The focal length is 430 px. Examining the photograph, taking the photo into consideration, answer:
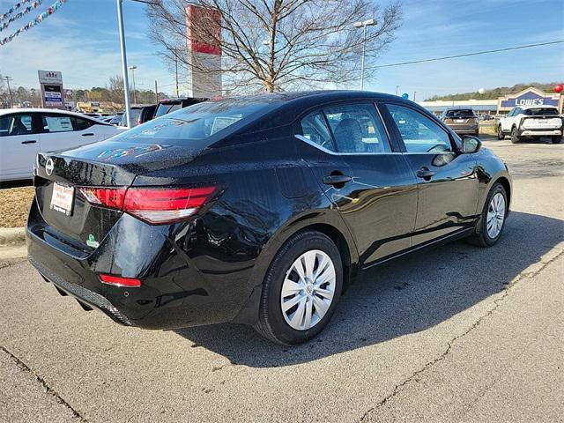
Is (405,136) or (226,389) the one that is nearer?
(226,389)

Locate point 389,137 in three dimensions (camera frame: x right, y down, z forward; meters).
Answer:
(0.84, -0.58, 3.36)

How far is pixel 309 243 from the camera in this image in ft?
8.67

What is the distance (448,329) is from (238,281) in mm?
1593

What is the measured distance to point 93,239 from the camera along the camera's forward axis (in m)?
2.27

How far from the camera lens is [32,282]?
3.78 meters

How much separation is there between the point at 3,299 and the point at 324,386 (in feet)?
8.89

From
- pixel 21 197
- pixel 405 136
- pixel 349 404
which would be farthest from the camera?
pixel 21 197

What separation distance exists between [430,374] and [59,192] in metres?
2.41

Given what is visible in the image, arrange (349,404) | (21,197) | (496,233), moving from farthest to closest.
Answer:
(21,197) > (496,233) > (349,404)

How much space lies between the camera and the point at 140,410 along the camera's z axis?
7.13ft

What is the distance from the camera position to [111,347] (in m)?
2.75

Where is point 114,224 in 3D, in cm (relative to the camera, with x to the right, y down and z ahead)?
(-85, 6, 217)

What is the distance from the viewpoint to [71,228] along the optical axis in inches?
96.0

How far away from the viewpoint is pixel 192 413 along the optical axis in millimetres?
2148

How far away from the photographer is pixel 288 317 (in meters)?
2.64

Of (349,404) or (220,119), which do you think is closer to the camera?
(349,404)

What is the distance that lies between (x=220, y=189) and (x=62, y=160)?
1.01m

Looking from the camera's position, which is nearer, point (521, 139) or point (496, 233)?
point (496, 233)

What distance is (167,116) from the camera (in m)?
3.43

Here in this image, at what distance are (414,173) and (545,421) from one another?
6.19 ft

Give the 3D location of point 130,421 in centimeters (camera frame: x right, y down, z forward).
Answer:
(-73, 102, 209)

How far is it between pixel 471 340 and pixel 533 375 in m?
0.43
